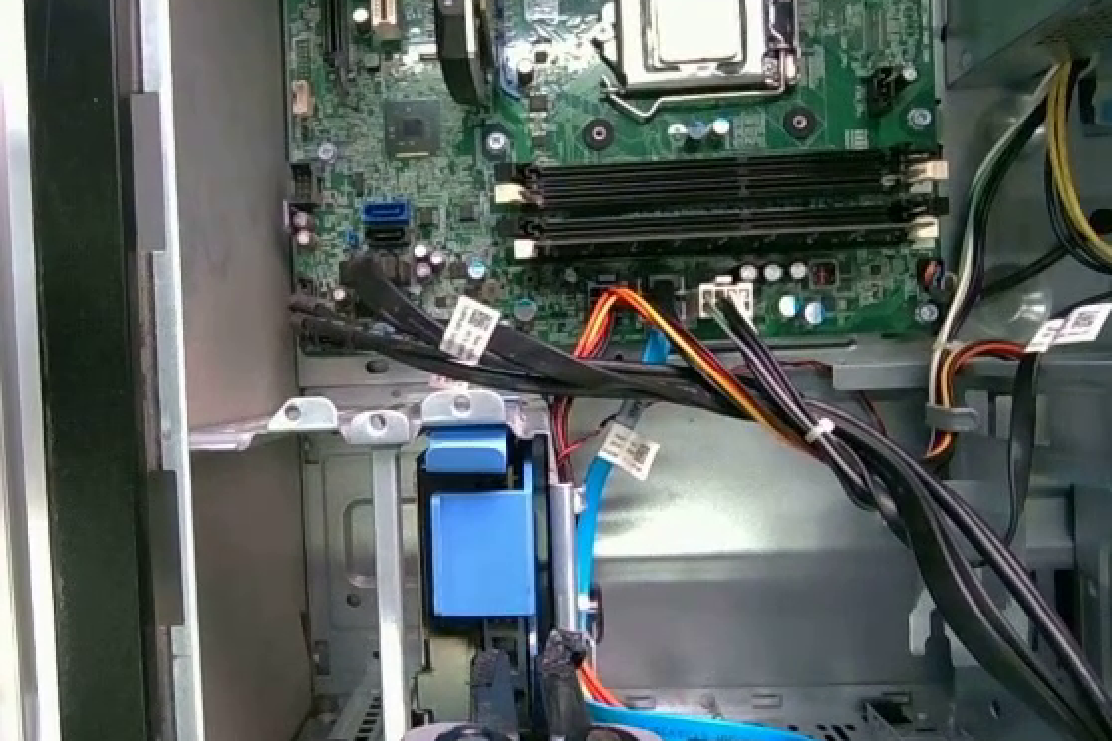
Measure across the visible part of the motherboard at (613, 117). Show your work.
Real size ≈ 24.5 cm
Endpoints: (289, 117), (937, 117)
Size in the image = 937 - 289 = 648 px
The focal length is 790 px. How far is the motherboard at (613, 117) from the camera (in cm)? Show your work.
Depth = focal length × real size / size in the image = 790 × 24.5 / 648 = 29.9 cm
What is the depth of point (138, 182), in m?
0.156
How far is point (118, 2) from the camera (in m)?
0.153
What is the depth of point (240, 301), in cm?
25.0
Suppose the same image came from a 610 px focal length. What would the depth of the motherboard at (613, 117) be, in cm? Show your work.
Depth = focal length × real size / size in the image = 610 × 24.5 / 648 = 23.1 cm
